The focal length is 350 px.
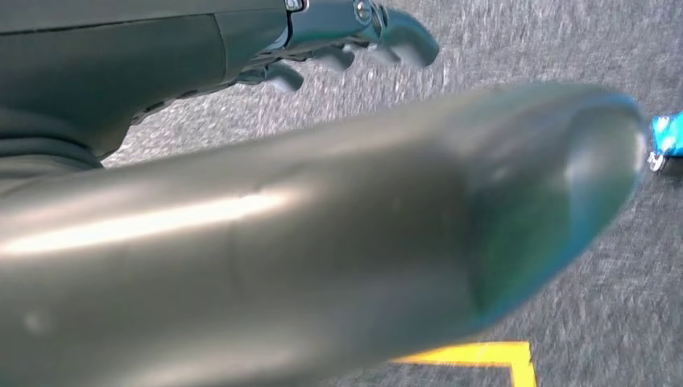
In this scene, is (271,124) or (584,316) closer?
(584,316)

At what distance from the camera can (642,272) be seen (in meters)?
0.464

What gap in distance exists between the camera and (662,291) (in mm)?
452

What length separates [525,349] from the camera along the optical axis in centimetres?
48.0

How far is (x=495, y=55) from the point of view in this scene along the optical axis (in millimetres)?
617

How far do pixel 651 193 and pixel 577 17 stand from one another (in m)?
0.325

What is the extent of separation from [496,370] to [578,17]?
23.40 inches

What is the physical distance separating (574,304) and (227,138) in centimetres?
69.0

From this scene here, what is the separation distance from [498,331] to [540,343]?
0.054 metres

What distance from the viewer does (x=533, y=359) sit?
0.474 m

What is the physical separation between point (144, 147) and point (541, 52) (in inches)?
33.67

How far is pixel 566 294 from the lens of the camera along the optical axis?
1.586 feet

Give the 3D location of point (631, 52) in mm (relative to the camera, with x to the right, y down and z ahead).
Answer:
(461, -231, 549)

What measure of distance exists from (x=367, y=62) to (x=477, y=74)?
212 mm

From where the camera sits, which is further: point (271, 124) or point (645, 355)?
point (271, 124)

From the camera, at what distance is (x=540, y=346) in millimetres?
475

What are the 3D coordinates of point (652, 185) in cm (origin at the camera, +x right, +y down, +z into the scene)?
(44.0, -1.5, 48.9)

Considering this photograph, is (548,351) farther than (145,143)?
No

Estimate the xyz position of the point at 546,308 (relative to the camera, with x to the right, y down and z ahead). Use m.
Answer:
(0.286, 0.158, 0.486)

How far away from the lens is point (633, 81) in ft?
1.762

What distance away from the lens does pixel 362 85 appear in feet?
2.238
